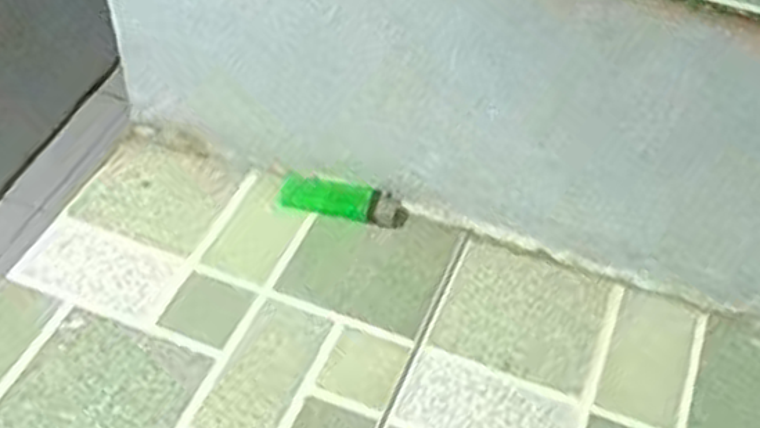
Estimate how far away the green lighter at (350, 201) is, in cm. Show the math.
Edges: (280, 187), (409, 214)
Physical span: about 8.7 cm
Apparent span = sqrt((409 - 280)^2 + (214 - 187)^2) = 132 px
Focal length: about 980 px
Depth = focal length * physical span / apparent span = 980 * 8.7 / 132 = 64.6 cm
